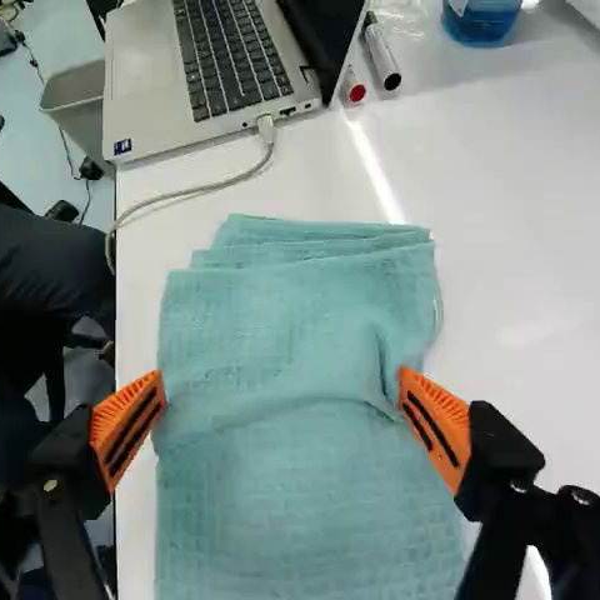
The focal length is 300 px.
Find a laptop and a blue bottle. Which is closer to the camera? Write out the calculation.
Laptop: at (195, 68), depth ~ 33.4 cm
Blue bottle: at (473, 21), depth ~ 28.9 cm
Comparison: 28.9 < 33.4
Answer: blue bottle
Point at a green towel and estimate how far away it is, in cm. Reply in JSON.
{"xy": [301, 490], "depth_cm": 15.6}
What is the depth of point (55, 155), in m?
1.513
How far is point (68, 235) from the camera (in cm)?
47.6
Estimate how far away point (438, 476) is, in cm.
15.9
